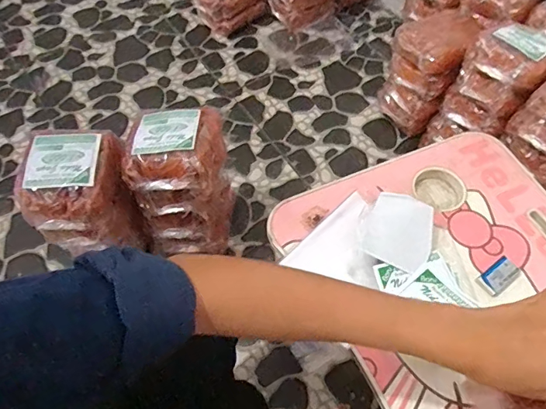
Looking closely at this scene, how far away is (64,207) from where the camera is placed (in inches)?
23.00

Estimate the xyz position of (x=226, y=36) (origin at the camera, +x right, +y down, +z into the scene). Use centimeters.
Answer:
(-12.4, -44.3, 116.0)

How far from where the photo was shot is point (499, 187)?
0.643 m

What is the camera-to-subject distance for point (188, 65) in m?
1.090

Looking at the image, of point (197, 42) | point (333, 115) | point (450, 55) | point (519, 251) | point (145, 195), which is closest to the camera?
point (519, 251)

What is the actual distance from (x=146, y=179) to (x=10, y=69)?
66.2cm

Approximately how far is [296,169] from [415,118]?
0.275 meters

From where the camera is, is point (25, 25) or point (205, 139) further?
point (25, 25)

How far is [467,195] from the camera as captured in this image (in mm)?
633

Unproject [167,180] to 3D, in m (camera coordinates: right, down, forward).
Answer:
(-0.149, -0.034, 0.619)

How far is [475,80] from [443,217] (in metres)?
0.332

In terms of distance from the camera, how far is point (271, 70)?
1.090 metres

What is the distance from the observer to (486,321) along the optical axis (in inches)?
12.69

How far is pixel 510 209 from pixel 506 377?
38.0 centimetres

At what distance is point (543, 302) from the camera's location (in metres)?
0.332

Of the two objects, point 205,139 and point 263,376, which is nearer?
point 205,139

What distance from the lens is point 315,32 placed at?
116.1cm

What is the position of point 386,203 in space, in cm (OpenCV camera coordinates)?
(14.3, -0.1, 55.3)

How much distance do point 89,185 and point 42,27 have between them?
74.2cm

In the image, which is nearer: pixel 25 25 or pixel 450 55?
pixel 450 55

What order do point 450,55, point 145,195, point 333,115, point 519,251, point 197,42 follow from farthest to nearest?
point 197,42 → point 333,115 → point 450,55 → point 145,195 → point 519,251

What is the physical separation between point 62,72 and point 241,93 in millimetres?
425

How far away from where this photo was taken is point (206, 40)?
3.795ft
